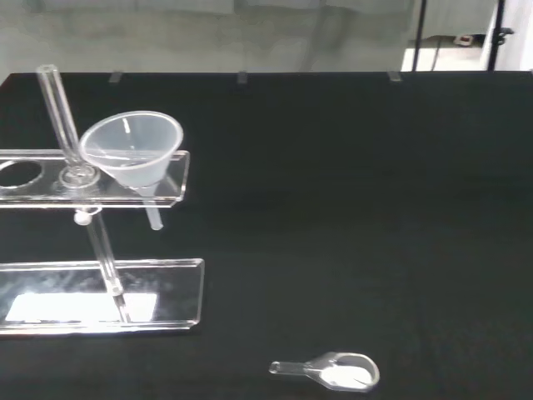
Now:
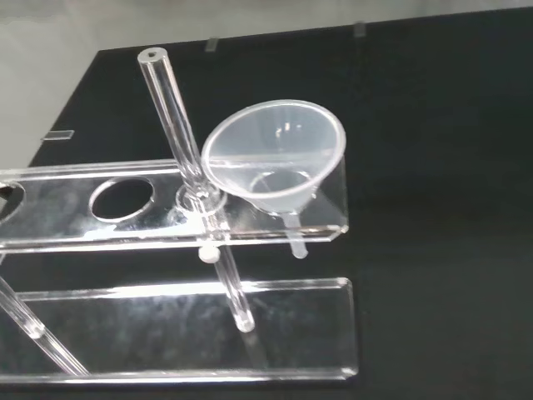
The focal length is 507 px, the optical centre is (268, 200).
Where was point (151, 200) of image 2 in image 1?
[39, 176]
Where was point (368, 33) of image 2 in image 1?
[248, 81]
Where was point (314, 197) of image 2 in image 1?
[163, 178]
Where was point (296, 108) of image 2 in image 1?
[152, 117]
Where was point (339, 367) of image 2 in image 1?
[185, 320]
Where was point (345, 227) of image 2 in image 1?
[180, 196]
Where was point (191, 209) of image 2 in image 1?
[70, 182]
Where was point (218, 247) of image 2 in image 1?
[92, 215]
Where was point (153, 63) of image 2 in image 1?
[46, 73]
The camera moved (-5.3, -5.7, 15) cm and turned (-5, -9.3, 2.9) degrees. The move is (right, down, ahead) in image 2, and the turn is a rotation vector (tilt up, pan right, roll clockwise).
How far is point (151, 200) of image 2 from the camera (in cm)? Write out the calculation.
In image 1: (39, 176)
Lens distortion: small
Without the rotation = (39, 176) rotated by (5, 9.3, -2.9) degrees = (129, 143)
Parallax in y = 143 − 200 = -57 px
Pixels from centre = 143 − 200 = -57 px
Depth = (focal length × move down − pixels from centre × move ahead) / parallax = (507 × (-5.7) − (-57) × 15) / (-57) = (-2889.9 − (-855)) / (-57) = -2034.9 / (-57) = 35.7 cm
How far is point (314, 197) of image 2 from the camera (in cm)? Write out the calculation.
In image 1: (163, 178)
Lens distortion: small
Without the rotation = (163, 178) rotated by (5, 9.3, -2.9) degrees = (244, 137)
Parallax in x = 244 − 314 = -70 px
Pixels from centre = 244 − 268 = -24 px
Depth = (focal length × move right − pixels from centre × move ahead) / parallax = (507 × (-5.3) − (-24) × 15) / (-70) = (-2687.1 − (-360)) / (-70) = -2327.1 / (-70) = 33.2 cm
